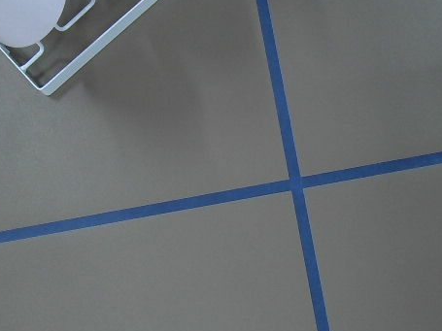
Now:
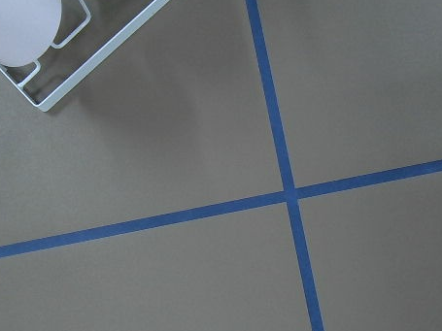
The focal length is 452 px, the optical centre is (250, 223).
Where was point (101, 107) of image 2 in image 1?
[105, 91]
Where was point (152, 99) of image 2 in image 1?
[156, 84]
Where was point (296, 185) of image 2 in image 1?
[302, 174]
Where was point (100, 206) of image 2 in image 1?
[103, 192]
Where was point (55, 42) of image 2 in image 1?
[59, 24]
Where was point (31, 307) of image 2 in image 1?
[32, 293]
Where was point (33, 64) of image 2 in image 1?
[36, 46]
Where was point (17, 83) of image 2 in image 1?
[19, 66]
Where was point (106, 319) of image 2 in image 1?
[107, 307]
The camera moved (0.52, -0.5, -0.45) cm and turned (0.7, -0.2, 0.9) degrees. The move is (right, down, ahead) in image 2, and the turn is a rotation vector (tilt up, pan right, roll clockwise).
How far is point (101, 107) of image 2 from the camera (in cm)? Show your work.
Match in image 1: (105, 91)
Lens distortion: small
Without the rotation = (105, 91) rotated by (-0.7, 0.2, -0.9) degrees = (105, 99)
Disparity in y = 99 − 107 = -8 px, too small to triangulate
Estimated depth ≈ 41.3 cm
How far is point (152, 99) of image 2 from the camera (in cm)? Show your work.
Match in image 1: (156, 84)
Lens distortion: small
Without the rotation = (156, 84) rotated by (-0.7, 0.2, -0.9) degrees = (156, 92)
Disparity in y = 92 − 99 = -7 px, too small to triangulate
Estimated depth ≈ 41.1 cm
